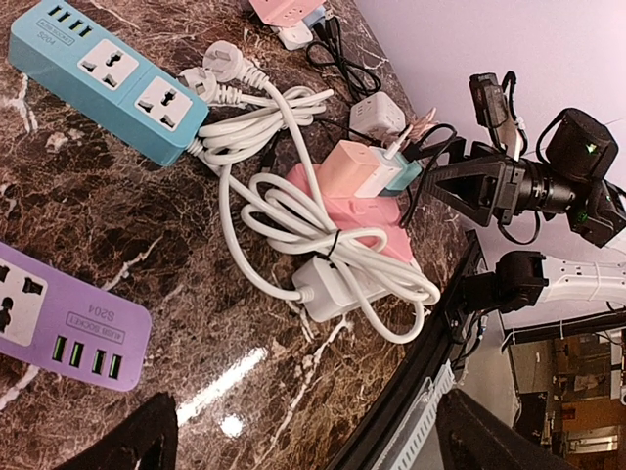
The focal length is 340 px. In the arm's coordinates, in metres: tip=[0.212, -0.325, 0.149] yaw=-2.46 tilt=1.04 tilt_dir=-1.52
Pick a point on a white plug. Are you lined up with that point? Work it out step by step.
White plug: at (377, 117)
Going straight down, the gripper lands at: (156, 377)
Error right in the picture ≈ 0.198 m
Error up in the picture ≈ 0.277 m
Picture right, in the arm's axes = (cos(yaw), sin(yaw)) = (cos(-2.46), sin(-2.46)) = (-0.777, -0.630)
Picture up, in the arm's axes = (-sin(yaw), cos(yaw)) = (0.630, -0.777)
Move = error right · picture right + error up · picture up = 0.198 · (-0.777, -0.630) + 0.277 · (0.630, -0.777) = (0.021, -0.340) m
Target = tip + move = (0.212, -0.325) + (0.021, -0.340) = (0.233, -0.665) m
Length of the move = √(0.021² + (-0.340)²) = 0.341 m
Lined up (within 0.02 m)? 0.341 ≥ 0.02, so no
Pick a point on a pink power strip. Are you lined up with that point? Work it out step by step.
Pink power strip: at (350, 212)
Going straight down, the gripper lands at: (156, 377)
Error right in the picture ≈ 0.135 m
Error up in the picture ≈ 0.134 m
Picture right, in the arm's axes = (cos(yaw), sin(yaw)) = (cos(-2.46), sin(-2.46)) = (-0.777, -0.630)
Picture up, in the arm's axes = (-sin(yaw), cos(yaw)) = (0.630, -0.777)
Move = error right · picture right + error up · picture up = 0.135 · (-0.777, -0.630) + 0.134 · (0.630, -0.777) = (-0.020, -0.189) m
Target = tip + move = (0.212, -0.325) + (-0.020, -0.189) = (0.192, -0.514) m
Length of the move = √((-0.020)² + (-0.189)²) = 0.190 m
Lined up (within 0.02 m)? 0.190 ≥ 0.02, so no
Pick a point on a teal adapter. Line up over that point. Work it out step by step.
Teal adapter: at (57, 46)
Going straight down, the gripper lands at: (156, 377)
Error right in the picture ≈ -0.118 m
Error up in the picture ≈ 0.186 m
Picture right, in the arm's axes = (cos(yaw), sin(yaw)) = (cos(-2.46), sin(-2.46)) = (-0.777, -0.630)
Picture up, in the arm's axes = (-sin(yaw), cos(yaw)) = (0.630, -0.777)
Move = error right · picture right + error up · picture up = -0.118 · (-0.777, -0.630) + 0.186 · (0.630, -0.777) = (0.209, -0.070) m
Target = tip + move = (0.212, -0.325) + (0.209, -0.070) = (0.421, -0.395) m
Length of the move = √(0.209² + (-0.070)²) = 0.220 m
Lined up before the move (within 0.02 m)? 0.220 ≥ 0.02, so no
